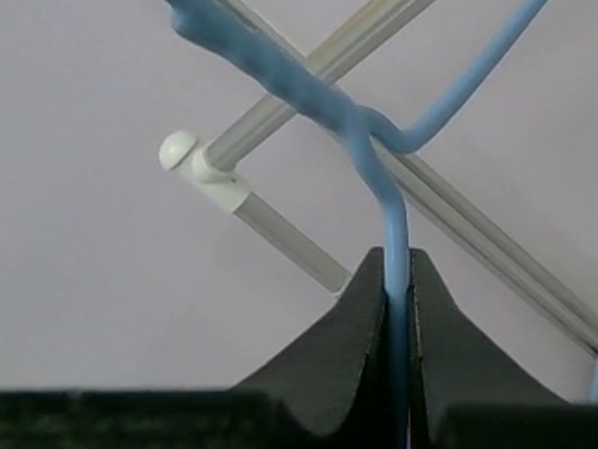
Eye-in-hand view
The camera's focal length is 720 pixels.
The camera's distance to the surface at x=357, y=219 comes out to 71.3 cm.
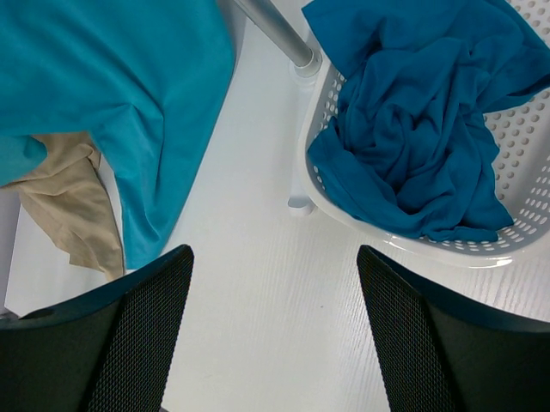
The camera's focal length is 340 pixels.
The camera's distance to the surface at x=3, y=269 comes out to 70.5 cm.
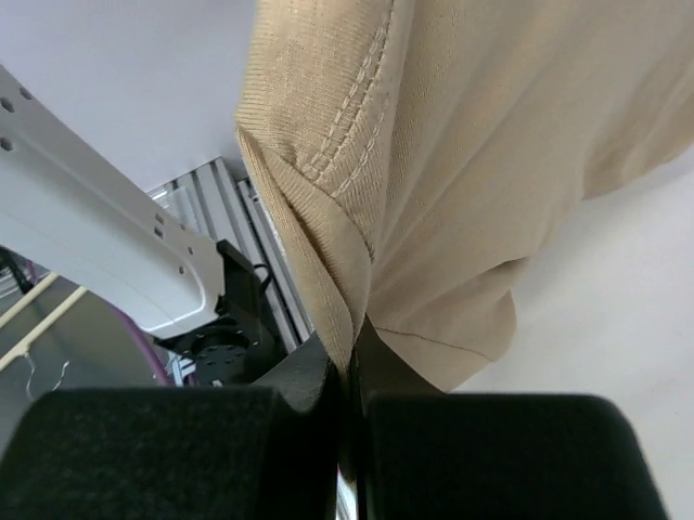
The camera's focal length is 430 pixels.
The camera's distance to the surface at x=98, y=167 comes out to 21.4 cm.
